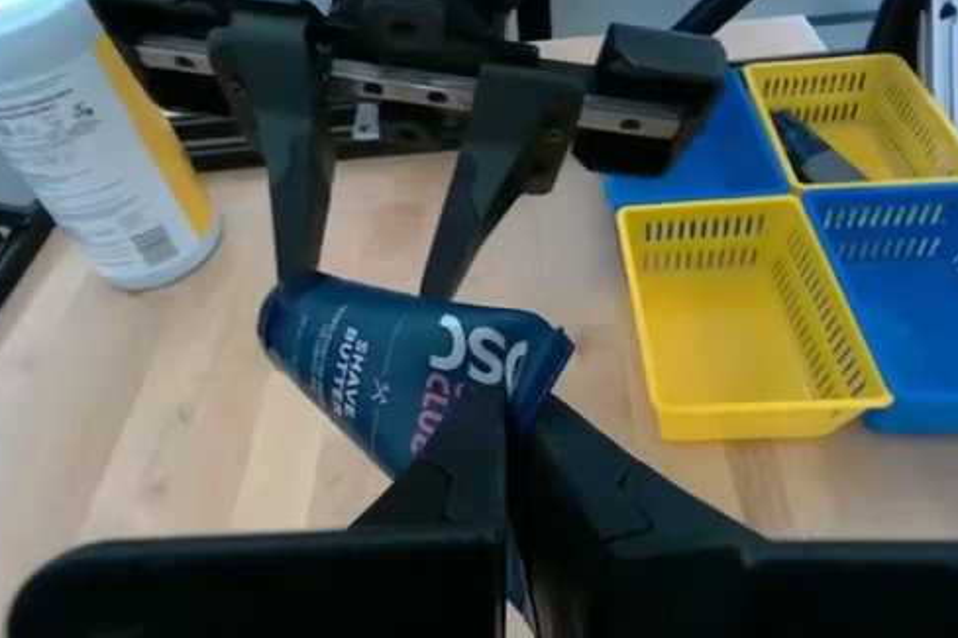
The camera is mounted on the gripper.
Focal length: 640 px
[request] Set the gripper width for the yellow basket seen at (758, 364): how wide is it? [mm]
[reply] 115mm
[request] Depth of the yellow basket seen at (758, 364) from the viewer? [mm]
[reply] 381mm
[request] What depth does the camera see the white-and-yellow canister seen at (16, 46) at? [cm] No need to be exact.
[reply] 36cm
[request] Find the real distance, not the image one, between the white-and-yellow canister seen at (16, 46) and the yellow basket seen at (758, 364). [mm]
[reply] 469mm
